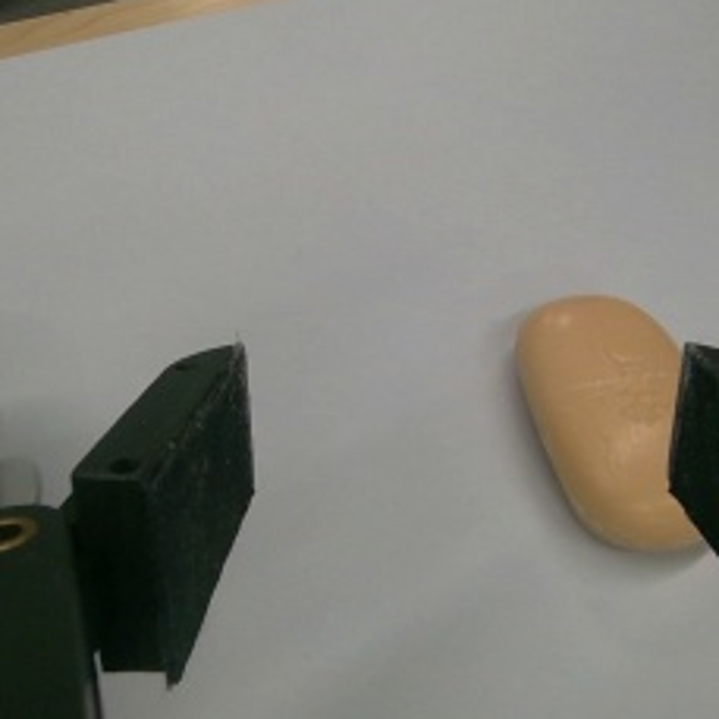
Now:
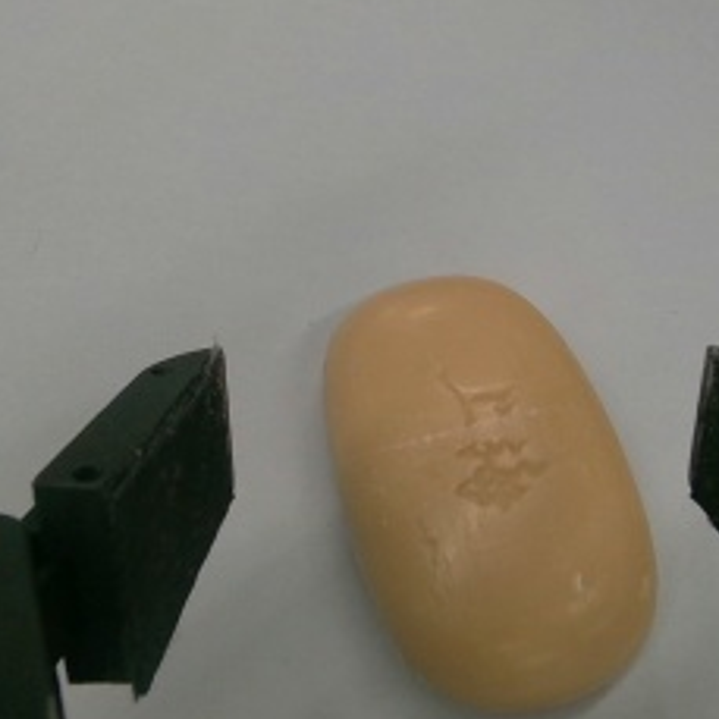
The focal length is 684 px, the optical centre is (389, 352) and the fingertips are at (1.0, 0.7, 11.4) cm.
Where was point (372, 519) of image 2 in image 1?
[564, 426]
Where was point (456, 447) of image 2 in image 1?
[617, 389]
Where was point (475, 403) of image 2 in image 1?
[626, 366]
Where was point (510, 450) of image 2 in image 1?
[649, 394]
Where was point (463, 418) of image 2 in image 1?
[619, 373]
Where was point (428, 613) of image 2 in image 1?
[604, 480]
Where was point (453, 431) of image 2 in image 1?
[614, 380]
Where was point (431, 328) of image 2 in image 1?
[592, 323]
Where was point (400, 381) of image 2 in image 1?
[576, 350]
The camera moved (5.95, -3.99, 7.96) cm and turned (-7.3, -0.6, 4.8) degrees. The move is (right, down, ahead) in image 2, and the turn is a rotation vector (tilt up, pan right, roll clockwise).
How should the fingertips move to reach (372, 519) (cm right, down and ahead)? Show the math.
Match in image 1: (564, 426)
Lens distortion: small
Without the rotation = (564, 426) rotated by (7.3, 0.6, -4.8) degrees = (573, 324)
Shift in x = 573 − 372 = 201 px
Pixels from centre = 573 − 389 = 184 px
Depth = (focal length × move right − pixels from centre × move ahead) / shift = (684 × 5.95 − 184 × 7.96) / 201 = (4069.8 − 1464.64) / 201 = 2605.16 / 201 = 13.0 cm
Right of the camera = (x − centre x) × depth / focal length = (372 − 389) × 13.0 / 684 = -0.3 cm
Down from the camera = (y − centre y) × depth / focal length = (519 − 352) × 13.0 / 684 = 3.2 cm
Offset = (right, down, depth) − fingertips = (-0.3, 3.2, 13.0) − (1.0, 0.7, 11.4) = (-1.3, 2.5, 1.6) cm
If I closed now, would that point be between the fingertips? no
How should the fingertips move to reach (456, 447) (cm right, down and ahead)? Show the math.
Match in image 1: (617, 389)
Lens distortion: small
Without the rotation = (617, 389) rotated by (7.3, 0.6, -4.8) degrees = (624, 282)
Shift in x = 624 − 456 = 168 px
Pixels from centre = 624 − 389 = 235 px
Depth = (focal length × move right − pixels from centre × move ahead) / shift = (684 × 5.95 − 235 × 7.96) / 168 = (4069.8 − 1870.6) / 168 = 2199.2 / 168 = 13.1 cm
Right of the camera = (x − centre x) × depth / focal length = (456 − 389) × 13.1 / 684 = 1.3 cm
Down from the camera = (y − centre y) × depth / focal length = (447 − 352) × 13.1 / 684 = 1.8 cm
Offset = (right, down, depth) − fingertips = (1.3, 1.8, 13.1) − (1.0, 0.7, 11.4) = (0.3, 1.1, 1.7) cm
If I closed now, would that point be between the fingertips? maybe
